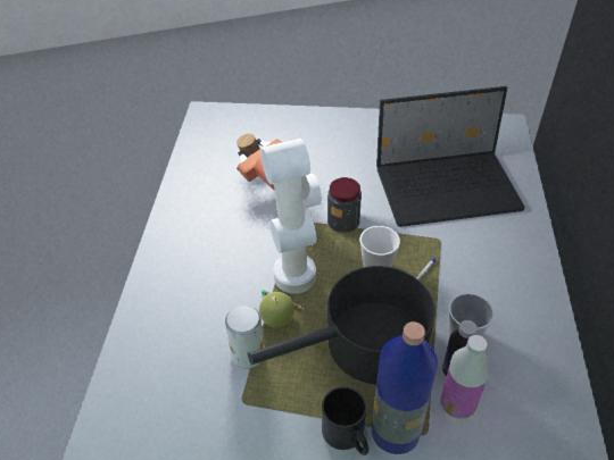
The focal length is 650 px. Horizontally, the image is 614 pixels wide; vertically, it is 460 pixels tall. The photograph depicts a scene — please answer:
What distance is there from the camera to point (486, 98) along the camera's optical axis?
155.2 centimetres

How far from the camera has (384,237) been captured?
1.388 metres

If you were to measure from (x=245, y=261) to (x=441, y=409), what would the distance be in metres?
0.529

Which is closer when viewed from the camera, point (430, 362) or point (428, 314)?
point (430, 362)

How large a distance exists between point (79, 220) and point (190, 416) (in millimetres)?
1544

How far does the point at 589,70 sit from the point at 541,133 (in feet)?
1.181

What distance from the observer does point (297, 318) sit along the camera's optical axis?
1329 mm

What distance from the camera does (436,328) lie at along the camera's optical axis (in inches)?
51.53

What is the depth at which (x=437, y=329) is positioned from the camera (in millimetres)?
1307

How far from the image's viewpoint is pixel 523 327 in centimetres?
130.8

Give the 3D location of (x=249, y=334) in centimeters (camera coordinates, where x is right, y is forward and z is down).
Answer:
(-10.4, 116.6, 18.9)

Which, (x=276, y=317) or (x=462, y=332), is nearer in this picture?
(x=462, y=332)

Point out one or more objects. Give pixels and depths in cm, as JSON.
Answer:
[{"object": "cup", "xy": [379, 244], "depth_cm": 140.4}, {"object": "laptop", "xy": [444, 157], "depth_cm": 164.9}, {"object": "jar", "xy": [343, 205], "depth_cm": 142.4}, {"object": "mug", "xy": [345, 414], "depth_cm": 117.7}]

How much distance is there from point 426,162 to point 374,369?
0.653 m

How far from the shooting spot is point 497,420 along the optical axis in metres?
1.170

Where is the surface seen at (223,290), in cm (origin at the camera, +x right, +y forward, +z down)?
(-17.9, 138.4, 12.9)

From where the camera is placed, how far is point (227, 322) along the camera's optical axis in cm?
117.7

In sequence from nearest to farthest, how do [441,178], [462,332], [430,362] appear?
[430,362] → [462,332] → [441,178]
